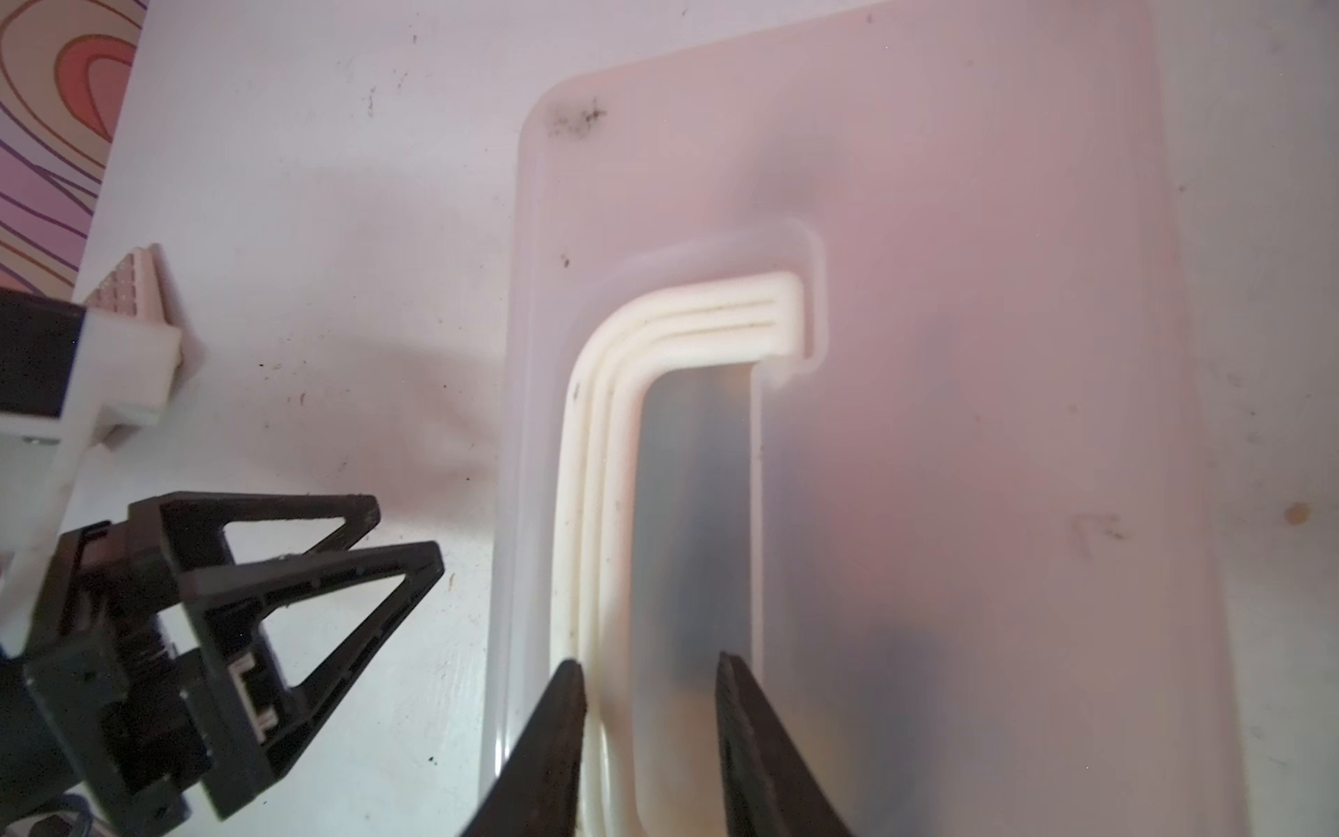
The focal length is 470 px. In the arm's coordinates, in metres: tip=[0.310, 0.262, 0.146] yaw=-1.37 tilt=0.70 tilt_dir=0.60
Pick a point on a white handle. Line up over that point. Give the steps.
White handle: pixel (602, 448)
Spot straight below the gripper: (638, 685)
Gap right in the picture ≈ -0.008 m
Gap up in the picture ≈ 0.046 m
Picture right, in the arm's axes = (cos(yaw), sin(yaw)) = (cos(-1.37), sin(-1.37)) = (0.199, -0.980)
Picture up, in the arm's axes = (-sin(yaw), cos(yaw)) = (0.980, 0.199)
Move = gap right · picture right + gap up · picture up = -0.008 · (0.199, -0.980) + 0.046 · (0.980, 0.199) = (0.043, 0.017) m
Goal = tip + move = (0.310, 0.262) + (0.043, 0.017) = (0.353, 0.279) m
Distance to move = √(0.043² + 0.017²) = 0.046 m
Already lined up (within 0.02 m)? 0.046 ≥ 0.02, so no
